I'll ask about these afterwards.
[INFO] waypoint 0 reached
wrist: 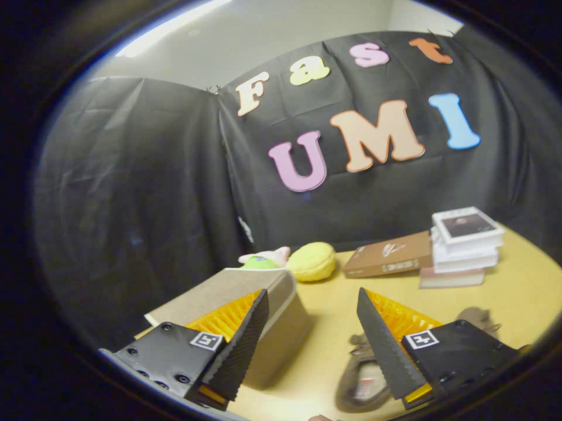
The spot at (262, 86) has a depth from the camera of 38.0 inches.
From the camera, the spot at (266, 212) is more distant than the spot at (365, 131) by 15.2 inches.
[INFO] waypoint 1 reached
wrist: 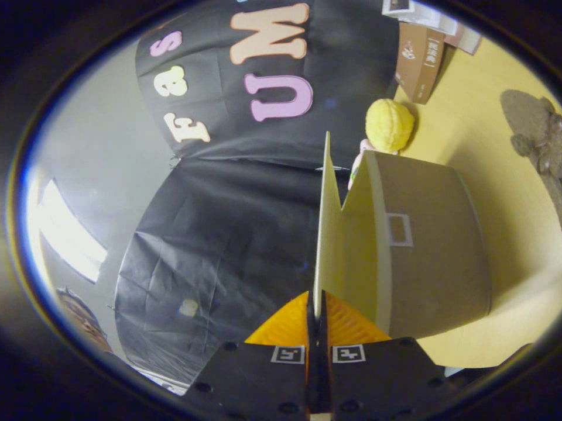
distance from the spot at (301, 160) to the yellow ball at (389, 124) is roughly 27.4 inches
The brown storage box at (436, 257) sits 5.4 inches from the camera.
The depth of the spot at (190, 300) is 27.6 inches.
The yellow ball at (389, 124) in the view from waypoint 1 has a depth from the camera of 13.7 inches.
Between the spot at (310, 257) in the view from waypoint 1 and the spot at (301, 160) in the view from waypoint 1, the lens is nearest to the spot at (310, 257) in the view from waypoint 1.
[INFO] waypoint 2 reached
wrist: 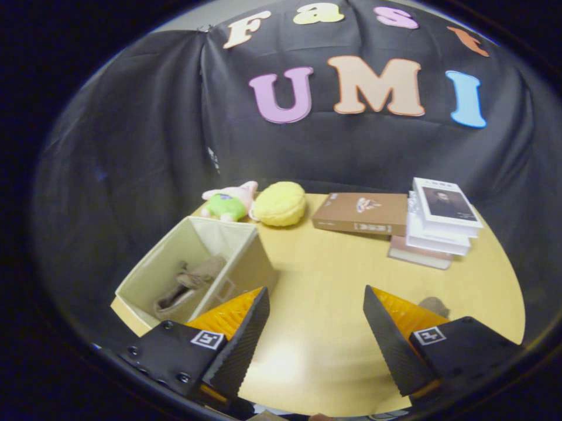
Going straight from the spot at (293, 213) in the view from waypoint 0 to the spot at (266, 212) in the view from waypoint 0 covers 7.0 inches.
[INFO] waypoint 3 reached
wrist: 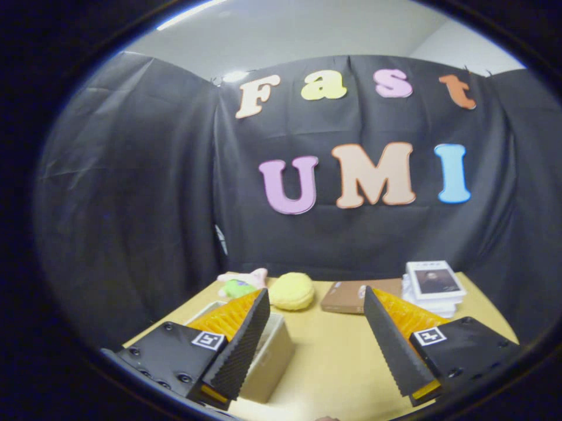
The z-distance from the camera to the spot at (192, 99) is 32.8 inches.
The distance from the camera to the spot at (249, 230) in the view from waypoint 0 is 44.4 inches.
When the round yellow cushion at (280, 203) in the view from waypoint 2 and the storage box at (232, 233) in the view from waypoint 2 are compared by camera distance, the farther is the round yellow cushion.
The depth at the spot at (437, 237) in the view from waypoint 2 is 12.4 inches.
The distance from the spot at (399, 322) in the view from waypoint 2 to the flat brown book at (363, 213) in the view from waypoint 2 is 17.0 inches.
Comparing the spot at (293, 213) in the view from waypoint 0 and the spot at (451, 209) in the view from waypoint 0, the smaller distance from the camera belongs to the spot at (451, 209) in the view from waypoint 0.
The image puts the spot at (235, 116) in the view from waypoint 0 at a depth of 44.0 inches.
